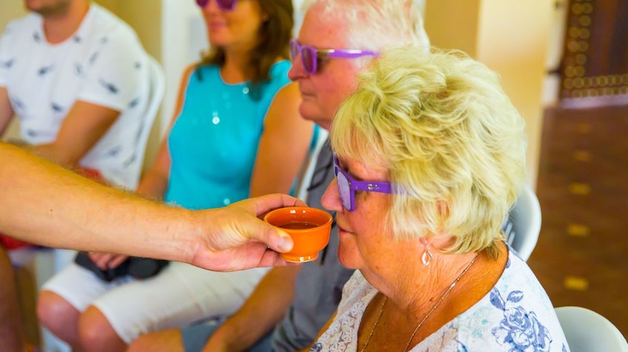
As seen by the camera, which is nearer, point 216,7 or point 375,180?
point 375,180

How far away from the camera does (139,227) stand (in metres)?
1.50

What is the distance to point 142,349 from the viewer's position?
206 cm

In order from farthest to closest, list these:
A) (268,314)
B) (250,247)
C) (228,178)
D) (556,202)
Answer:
1. (556,202)
2. (228,178)
3. (268,314)
4. (250,247)

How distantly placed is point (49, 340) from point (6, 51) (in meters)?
1.32

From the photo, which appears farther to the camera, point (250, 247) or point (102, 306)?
point (102, 306)

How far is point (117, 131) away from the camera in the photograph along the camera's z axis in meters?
2.97

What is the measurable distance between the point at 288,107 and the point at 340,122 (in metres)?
1.02

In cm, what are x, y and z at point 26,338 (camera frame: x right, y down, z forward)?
(-114, 65, 288)

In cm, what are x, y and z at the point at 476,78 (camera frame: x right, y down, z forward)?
(30, -18, 135)

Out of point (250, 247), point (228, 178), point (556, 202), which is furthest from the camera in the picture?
point (556, 202)

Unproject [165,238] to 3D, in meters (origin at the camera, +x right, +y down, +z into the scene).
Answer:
(-0.31, 0.13, 1.52)

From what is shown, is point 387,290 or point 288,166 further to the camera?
point 288,166

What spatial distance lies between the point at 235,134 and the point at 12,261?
100 centimetres

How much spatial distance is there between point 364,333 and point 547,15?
2.75 meters

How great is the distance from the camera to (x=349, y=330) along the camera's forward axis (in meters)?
1.54

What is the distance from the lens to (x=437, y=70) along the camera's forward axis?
1378 millimetres

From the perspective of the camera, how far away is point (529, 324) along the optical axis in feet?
4.03

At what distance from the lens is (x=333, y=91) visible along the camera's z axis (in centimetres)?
204

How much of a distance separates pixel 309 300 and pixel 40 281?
5.12 feet

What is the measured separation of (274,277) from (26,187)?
0.87 m

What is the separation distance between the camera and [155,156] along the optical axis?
449cm

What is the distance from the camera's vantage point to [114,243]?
1.50 m
